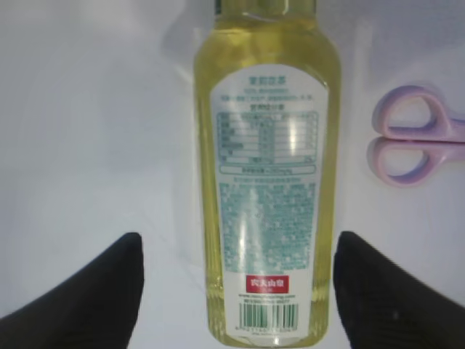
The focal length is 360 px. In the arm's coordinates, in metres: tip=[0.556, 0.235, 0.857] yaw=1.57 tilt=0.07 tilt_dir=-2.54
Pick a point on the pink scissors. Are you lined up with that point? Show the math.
Pink scissors: at (439, 139)
Going straight down, the gripper lands at: (242, 229)
Error right in the picture: about 0.103 m
Error up in the picture: about 0.024 m
Picture right, in the arm's axes = (cos(yaw), sin(yaw)) = (cos(1.57), sin(1.57)) = (0.001, 1.000)
Picture up, in the arm's axes = (-sin(yaw), cos(yaw)) = (-1.000, 0.001)
Move = error right * picture right + error up * picture up = 0.103 * (0.001, 1.000) + 0.024 * (-1.000, 0.001) = (-0.024, 0.103) m
Goal = tip + move = (0.556, 0.235) + (-0.024, 0.103) = (0.532, 0.338) m
Distance to move = sqrt((-0.024)^2 + 0.103^2) = 0.106 m
Lined up (within 0.02 m)? 0.106 >= 0.02, so no
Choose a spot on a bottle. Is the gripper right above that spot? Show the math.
Bottle: at (267, 68)
Going straight down, the gripper lands at: (242, 229)
Error right in the picture: about 0.008 m
Error up in the picture: about 0.063 m
Picture right, in the arm's axes = (cos(yaw), sin(yaw)) = (cos(1.57), sin(1.57)) = (0.001, 1.000)
Picture up, in the arm's axes = (-sin(yaw), cos(yaw)) = (-1.000, 0.001)
Move = error right * picture right + error up * picture up = 0.008 * (0.001, 1.000) + 0.063 * (-1.000, 0.001) = (-0.063, 0.008) m
Goal = tip + move = (0.556, 0.235) + (-0.063, 0.008) = (0.493, 0.243) m
Distance to move = sqrt((-0.063)^2 + 0.008^2) = 0.064 m
Lined up (within 0.02 m)? 0.064 >= 0.02, so no
